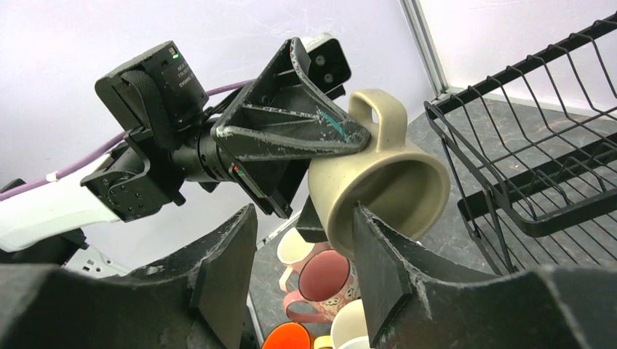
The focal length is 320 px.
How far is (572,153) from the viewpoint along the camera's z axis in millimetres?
444

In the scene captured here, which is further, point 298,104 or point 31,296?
point 298,104

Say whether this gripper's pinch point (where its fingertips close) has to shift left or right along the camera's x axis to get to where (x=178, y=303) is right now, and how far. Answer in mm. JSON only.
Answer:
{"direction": "left", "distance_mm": 22}

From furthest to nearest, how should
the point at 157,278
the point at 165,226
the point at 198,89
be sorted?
the point at 165,226, the point at 198,89, the point at 157,278

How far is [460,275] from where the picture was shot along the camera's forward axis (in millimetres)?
65

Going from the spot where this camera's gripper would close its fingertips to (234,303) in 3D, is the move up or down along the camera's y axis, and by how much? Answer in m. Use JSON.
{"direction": "down", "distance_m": 0.024}

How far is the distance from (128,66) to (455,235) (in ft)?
1.686

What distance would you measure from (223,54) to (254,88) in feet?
1.763

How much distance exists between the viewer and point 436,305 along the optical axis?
0.053 m

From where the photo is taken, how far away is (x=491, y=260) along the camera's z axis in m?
0.423

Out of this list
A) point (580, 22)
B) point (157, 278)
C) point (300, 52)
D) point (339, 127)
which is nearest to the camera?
point (157, 278)

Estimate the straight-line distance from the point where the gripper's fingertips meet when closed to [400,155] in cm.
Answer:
5.1

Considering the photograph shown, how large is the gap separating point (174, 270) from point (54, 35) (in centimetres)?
68.6

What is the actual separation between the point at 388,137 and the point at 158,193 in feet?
0.714

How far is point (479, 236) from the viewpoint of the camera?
1.455 ft

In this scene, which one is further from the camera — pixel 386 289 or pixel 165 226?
pixel 165 226

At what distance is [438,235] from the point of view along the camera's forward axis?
54.1 cm

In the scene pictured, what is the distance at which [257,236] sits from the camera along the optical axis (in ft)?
2.696

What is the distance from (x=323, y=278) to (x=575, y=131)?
0.505 metres

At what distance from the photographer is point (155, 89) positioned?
0.223 m

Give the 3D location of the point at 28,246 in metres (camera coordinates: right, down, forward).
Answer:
(-0.332, 0.085, 0.372)

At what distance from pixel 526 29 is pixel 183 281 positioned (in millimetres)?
737

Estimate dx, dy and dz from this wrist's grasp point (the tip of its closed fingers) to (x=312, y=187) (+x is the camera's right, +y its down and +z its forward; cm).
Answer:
(0.5, -1.1, 1.9)

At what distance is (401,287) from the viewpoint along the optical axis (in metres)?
0.069

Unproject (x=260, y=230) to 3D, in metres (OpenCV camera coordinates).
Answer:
(-0.121, 0.145, 0.825)

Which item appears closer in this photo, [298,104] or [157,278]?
[157,278]

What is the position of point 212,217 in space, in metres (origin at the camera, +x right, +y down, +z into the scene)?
(-0.240, 0.107, 0.796)
